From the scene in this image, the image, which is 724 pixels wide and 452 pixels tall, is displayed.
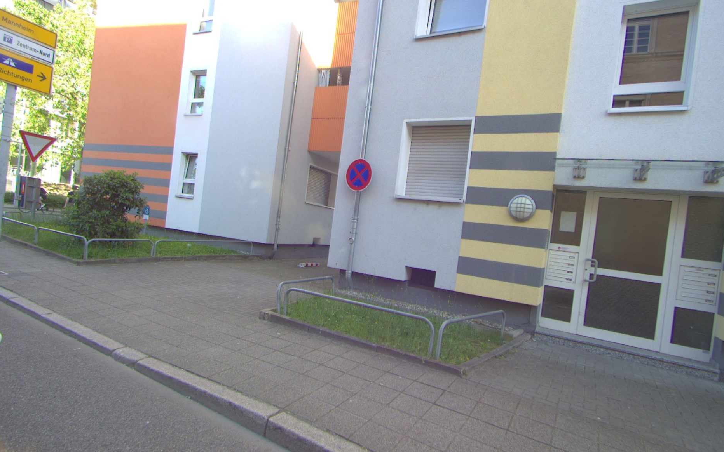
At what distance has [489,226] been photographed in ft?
20.0

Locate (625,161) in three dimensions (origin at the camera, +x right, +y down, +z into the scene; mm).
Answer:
(3612, -845, 5300)

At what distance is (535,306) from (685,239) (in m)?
2.11

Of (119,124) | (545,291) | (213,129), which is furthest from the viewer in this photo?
(119,124)

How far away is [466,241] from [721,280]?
3.26 meters

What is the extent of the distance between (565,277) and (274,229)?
857 centimetres

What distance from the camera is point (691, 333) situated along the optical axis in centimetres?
513

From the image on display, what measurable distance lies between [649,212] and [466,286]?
11.3 ft

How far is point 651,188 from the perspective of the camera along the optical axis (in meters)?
5.15

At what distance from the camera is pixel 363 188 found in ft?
23.2

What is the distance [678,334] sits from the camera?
5175 millimetres

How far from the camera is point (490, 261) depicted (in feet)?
19.8

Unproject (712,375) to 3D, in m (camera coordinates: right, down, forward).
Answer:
(4.34, 1.79, 4.71)

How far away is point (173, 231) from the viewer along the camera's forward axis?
1386 cm

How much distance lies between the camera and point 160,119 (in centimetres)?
1411

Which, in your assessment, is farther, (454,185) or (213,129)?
(213,129)

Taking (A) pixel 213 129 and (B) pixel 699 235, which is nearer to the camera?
(B) pixel 699 235

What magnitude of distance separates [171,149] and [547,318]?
13.1 meters

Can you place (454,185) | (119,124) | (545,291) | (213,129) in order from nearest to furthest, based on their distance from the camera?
(545,291), (454,185), (213,129), (119,124)

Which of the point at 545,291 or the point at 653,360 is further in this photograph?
the point at 545,291

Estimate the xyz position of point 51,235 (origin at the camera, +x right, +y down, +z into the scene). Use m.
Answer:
(-8.02, 0.25, 9.89)

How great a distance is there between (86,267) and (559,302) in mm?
8878

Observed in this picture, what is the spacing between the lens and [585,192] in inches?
230
